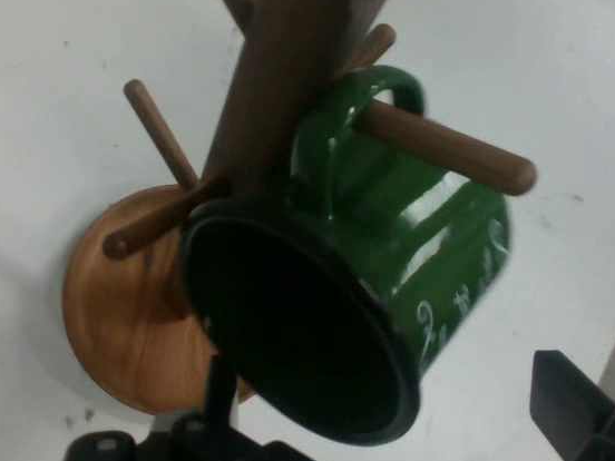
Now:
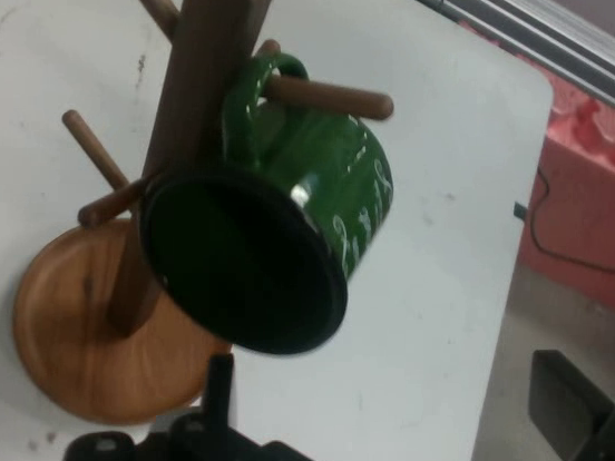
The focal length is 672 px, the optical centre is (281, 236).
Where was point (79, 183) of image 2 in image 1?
hidden
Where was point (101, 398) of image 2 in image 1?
[145, 383]
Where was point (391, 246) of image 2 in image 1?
hidden
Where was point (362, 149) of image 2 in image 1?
[475, 204]
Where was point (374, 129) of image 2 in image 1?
[499, 108]
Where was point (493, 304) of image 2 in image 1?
[604, 334]
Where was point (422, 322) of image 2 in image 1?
[516, 344]
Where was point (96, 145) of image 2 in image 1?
[158, 124]
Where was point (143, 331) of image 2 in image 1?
hidden
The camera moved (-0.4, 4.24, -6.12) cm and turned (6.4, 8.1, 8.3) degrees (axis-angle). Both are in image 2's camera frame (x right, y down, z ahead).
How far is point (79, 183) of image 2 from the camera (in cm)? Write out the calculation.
Match in image 1: hidden, so can't triangulate
Depth by eye ≈ 52.6 cm
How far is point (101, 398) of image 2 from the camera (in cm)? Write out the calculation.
Match in image 1: (145, 383)
Lens distortion: small
With the camera's turn undone = (145, 383) rotated by (-6.4, -8.1, -8.3) degrees = (67, 498)
Shift in y = 498 − 398 = 100 px
Pixels from centre = 498 − 236 = 262 px
Depth = (focal length × move down − pixels from centre × move ahead) / shift = (672 × 4.24 − 262 × (-6.12)) / 100 = (2849.28 − (-1603.44)) / 100 = 4452.72 / 100 = 44.5 cm
